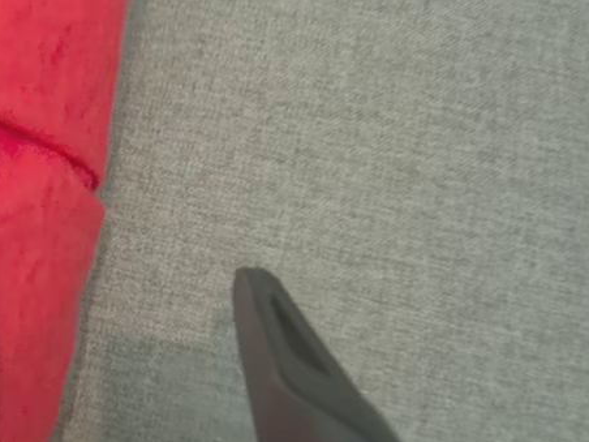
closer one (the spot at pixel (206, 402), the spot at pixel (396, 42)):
The spot at pixel (206, 402).
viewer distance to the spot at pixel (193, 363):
148mm.
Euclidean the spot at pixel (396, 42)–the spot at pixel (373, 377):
82mm.
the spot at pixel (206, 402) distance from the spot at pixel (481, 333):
64mm.
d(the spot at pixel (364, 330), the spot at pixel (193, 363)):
39mm.
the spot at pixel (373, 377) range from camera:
157mm.
